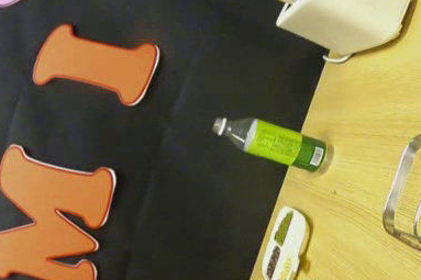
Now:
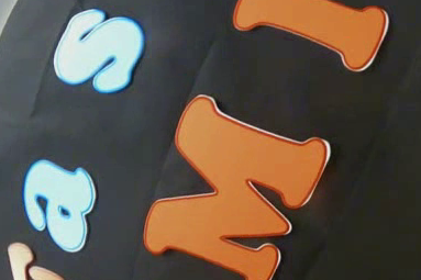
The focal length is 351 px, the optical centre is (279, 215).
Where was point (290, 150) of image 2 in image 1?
[84, 181]
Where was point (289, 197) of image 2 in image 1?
[90, 219]
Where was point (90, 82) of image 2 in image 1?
out of view
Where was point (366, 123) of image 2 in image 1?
[145, 147]
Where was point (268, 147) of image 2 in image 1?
[66, 181]
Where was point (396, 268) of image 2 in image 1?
[192, 269]
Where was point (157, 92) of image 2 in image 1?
out of view
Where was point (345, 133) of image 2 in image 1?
[127, 159]
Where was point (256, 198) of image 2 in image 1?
[65, 223]
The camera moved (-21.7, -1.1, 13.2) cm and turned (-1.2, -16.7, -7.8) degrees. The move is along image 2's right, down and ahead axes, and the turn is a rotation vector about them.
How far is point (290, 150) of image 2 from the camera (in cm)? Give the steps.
Same point in image 1: (84, 181)
Lens distortion: too large to triangulate
Estimated depth: about 61.5 cm
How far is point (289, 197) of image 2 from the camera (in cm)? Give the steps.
Same point in image 1: (90, 219)
Lens distortion: too large to triangulate
Estimated depth: about 64.1 cm
